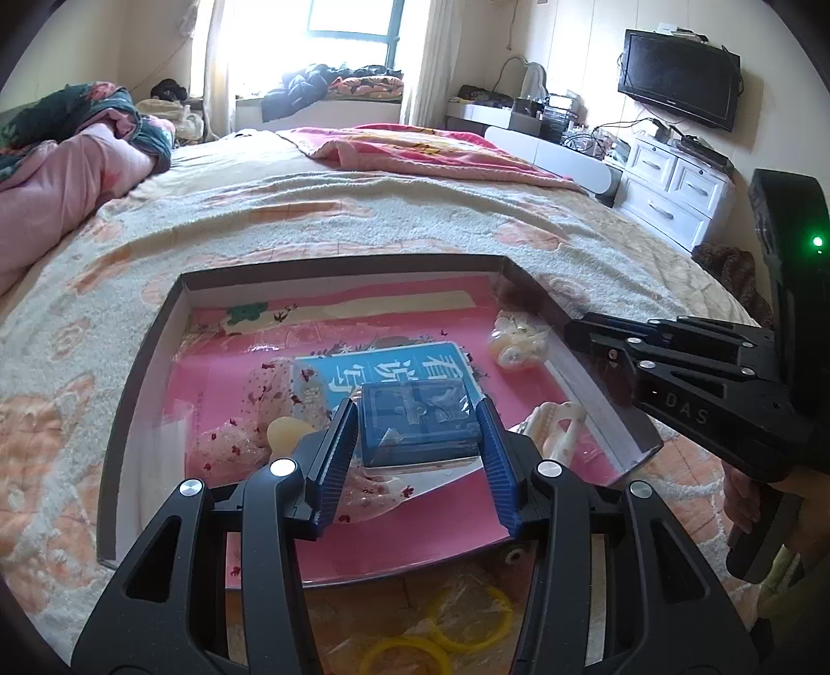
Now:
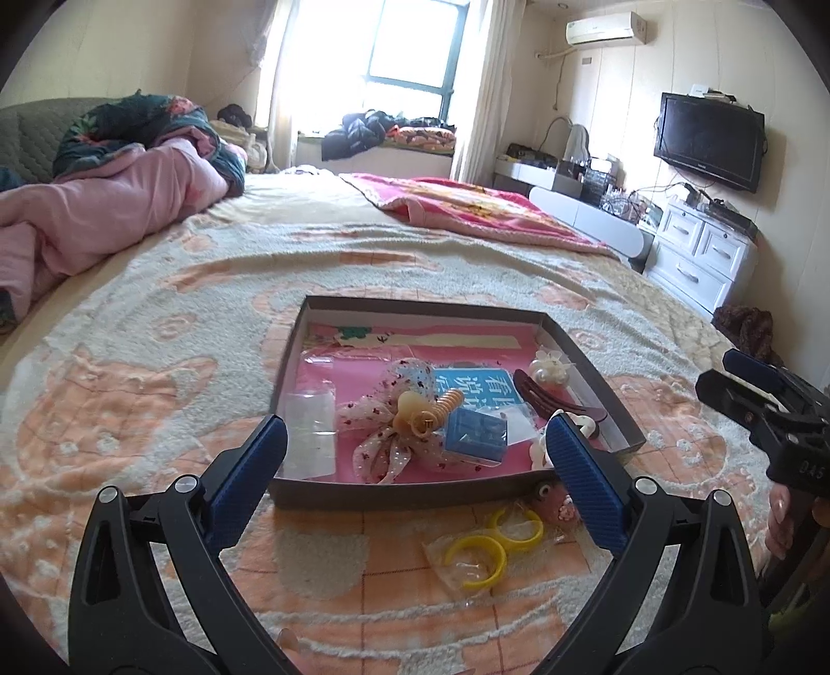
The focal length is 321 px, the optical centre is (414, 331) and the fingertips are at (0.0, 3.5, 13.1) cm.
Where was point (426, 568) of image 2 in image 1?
out of view
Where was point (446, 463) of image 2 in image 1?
[350, 512]
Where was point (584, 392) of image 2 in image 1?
[571, 370]
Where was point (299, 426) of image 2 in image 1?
[150, 475]
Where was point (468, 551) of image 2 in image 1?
[394, 654]
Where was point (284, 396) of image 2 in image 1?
[135, 427]
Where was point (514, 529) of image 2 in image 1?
[466, 622]
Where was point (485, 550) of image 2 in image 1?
[421, 652]
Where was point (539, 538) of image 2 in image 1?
[503, 635]
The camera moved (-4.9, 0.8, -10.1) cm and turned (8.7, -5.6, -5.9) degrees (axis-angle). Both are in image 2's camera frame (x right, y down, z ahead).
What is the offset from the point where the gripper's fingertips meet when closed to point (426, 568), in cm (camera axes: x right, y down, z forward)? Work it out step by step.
Match in image 1: out of view, so can't triangulate
Estimated depth ≈ 15.2 cm
Right of the camera ≈ 0.7 cm
Down from the camera ≈ 14.1 cm
Offset = (right, down, depth) - fingertips = (0.7, 14.1, 15.2) - (0.0, 3.5, 13.1) = (0.7, 10.6, 2.1) cm
Would the fingertips close on that exact spot? no
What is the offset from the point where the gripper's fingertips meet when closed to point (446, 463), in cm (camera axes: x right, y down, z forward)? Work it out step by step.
Match in image 1: (350, 512)
Lens distortion: too large to triangulate
Estimated depth ≈ 20.5 cm
Right of the camera ≈ 2.2 cm
Down from the camera ≈ 9.1 cm
Offset = (right, down, depth) - fingertips = (2.2, 9.1, 20.5) - (0.0, 3.5, 13.1) = (2.2, 5.6, 7.4) cm
Would the fingertips close on that exact spot? no
